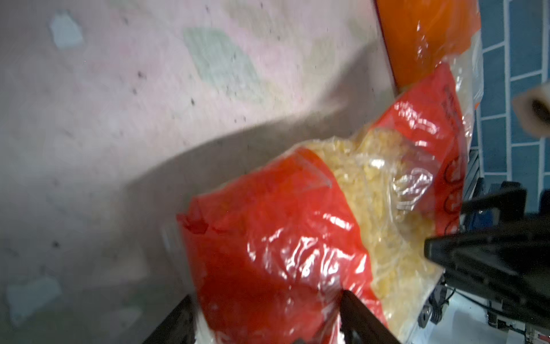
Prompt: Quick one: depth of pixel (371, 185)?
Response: The camera is 12.0 cm from pixel (371, 185).

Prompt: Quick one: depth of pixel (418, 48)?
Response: The camera is 18.6 cm from pixel (418, 48).

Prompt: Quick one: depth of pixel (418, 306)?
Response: The camera is 14.0 cm from pixel (418, 306).

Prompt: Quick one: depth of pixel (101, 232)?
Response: The camera is 8.0 cm from pixel (101, 232).

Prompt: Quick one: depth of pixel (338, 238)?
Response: The camera is 8.4 cm from pixel (338, 238).

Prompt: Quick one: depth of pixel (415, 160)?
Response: The camera is 13.9 cm from pixel (415, 160).

